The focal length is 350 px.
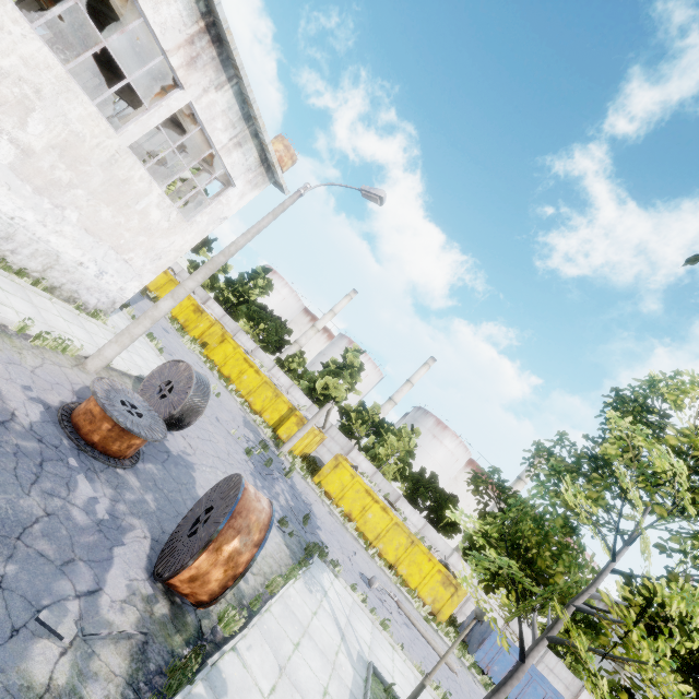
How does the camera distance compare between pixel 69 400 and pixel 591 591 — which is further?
pixel 69 400

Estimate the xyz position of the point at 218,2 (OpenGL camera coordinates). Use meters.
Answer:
(-3.79, 10.06, -10.14)

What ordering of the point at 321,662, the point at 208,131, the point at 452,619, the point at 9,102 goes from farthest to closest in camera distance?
the point at 452,619
the point at 208,131
the point at 9,102
the point at 321,662

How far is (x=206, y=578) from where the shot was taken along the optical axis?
18.5ft

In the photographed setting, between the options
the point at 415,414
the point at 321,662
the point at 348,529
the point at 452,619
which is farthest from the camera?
the point at 415,414

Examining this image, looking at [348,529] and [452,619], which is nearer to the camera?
[348,529]

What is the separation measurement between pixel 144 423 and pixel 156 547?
2.82 meters

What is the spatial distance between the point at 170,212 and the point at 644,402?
16.7 metres

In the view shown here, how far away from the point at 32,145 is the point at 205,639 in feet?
42.1

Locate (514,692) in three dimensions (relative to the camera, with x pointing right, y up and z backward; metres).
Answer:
(9.42, -19.55, -19.89)

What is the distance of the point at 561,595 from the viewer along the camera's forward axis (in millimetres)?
8070

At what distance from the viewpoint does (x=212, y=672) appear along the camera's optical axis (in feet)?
18.2

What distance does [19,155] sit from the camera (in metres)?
9.57

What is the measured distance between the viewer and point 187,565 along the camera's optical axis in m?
5.50

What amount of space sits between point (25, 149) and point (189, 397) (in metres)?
8.08

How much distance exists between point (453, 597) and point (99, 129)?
28.1 metres

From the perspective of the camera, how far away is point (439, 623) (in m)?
20.2

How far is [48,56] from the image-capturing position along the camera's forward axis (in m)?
8.76

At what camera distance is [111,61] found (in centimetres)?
2072

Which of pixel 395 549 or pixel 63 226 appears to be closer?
pixel 63 226

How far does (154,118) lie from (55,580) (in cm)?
1266

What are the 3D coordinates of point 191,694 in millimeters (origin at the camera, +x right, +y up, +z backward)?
(-2245, -4903, -4973)

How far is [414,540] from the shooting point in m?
22.8
